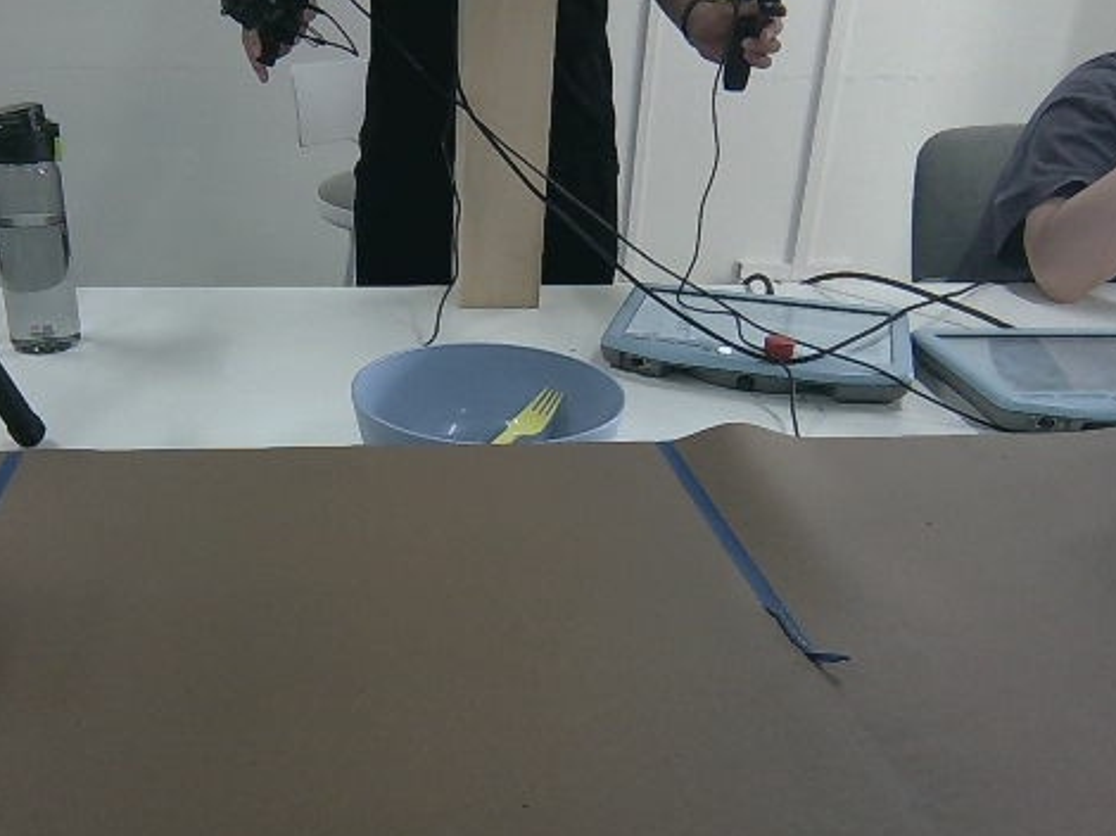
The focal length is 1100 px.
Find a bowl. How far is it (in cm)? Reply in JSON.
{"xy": [428, 395], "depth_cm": 84.6}
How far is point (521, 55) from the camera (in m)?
1.154
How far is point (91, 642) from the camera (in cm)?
49.2
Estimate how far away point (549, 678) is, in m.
0.478
